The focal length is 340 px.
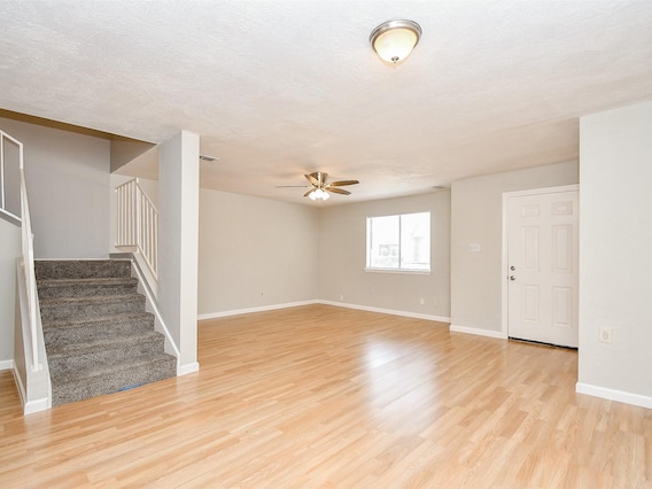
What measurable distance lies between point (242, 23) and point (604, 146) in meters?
3.15

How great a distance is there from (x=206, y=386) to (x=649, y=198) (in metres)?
4.19

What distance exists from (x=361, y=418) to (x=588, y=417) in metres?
1.77

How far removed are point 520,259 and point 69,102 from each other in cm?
556

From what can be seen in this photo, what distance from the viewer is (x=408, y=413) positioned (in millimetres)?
2638

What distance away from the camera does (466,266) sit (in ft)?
17.8

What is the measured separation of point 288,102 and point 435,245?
4.60 metres

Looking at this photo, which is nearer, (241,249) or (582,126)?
(582,126)

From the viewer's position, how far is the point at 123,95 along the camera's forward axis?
270 centimetres

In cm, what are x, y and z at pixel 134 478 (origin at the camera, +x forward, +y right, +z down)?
(187, -106, 129)

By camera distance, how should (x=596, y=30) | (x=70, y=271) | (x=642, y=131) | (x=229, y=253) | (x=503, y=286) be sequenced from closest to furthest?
(x=596, y=30) < (x=642, y=131) < (x=70, y=271) < (x=503, y=286) < (x=229, y=253)

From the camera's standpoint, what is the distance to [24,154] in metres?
4.69

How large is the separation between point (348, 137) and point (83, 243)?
4.36 meters

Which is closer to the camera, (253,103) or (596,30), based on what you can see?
(596,30)

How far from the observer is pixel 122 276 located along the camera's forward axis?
4.46 metres

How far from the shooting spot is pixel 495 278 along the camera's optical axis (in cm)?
509

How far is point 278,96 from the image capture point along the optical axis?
2668 millimetres

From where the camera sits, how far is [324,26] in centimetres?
182

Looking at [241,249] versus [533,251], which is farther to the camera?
[241,249]

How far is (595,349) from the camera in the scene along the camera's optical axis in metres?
2.98

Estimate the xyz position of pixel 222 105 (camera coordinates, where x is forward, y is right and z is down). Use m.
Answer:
(2.84, -0.87, -1.17)

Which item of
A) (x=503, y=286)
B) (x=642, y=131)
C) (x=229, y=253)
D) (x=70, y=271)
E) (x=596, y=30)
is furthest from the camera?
(x=229, y=253)

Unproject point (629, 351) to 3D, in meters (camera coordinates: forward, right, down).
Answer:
(2.82, 2.57, 0.91)
